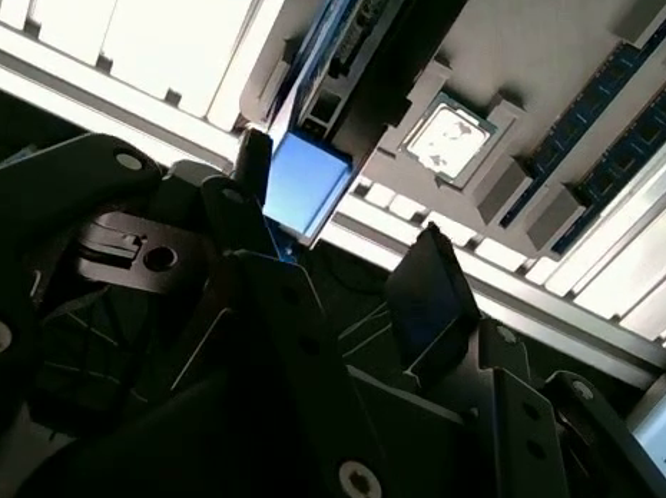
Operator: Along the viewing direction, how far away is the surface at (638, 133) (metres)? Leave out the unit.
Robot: 0.302
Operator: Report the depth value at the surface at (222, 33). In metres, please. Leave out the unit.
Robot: 0.289
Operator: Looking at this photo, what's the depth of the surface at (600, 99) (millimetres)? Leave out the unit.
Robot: 283
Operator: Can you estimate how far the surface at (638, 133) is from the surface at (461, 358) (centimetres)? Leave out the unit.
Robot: 23.6
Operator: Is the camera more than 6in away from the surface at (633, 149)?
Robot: yes
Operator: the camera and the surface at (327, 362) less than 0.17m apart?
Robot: yes
